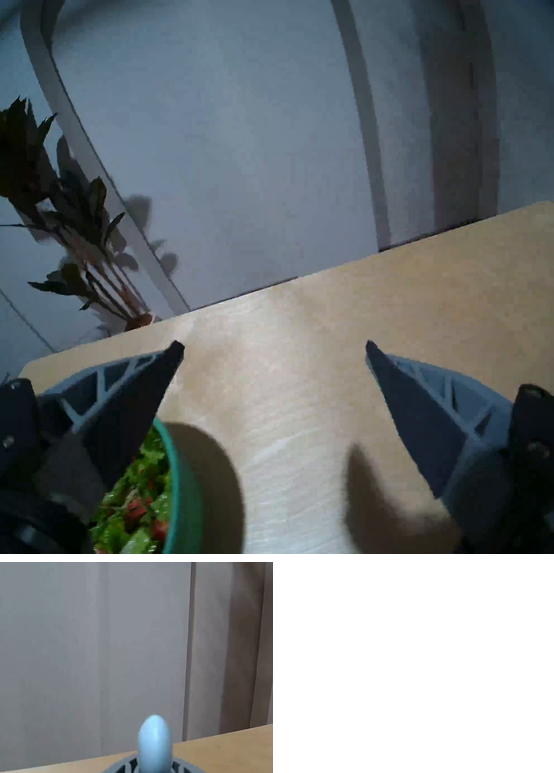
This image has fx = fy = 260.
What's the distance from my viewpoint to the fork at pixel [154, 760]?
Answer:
9 centimeters.
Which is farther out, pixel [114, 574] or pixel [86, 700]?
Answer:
Pixel [86, 700].
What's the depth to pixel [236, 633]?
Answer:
195 centimeters.
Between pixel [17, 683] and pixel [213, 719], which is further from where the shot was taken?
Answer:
Pixel [213, 719].
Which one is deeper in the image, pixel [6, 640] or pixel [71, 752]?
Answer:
Pixel [71, 752].
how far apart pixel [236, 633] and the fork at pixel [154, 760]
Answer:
203 centimeters.
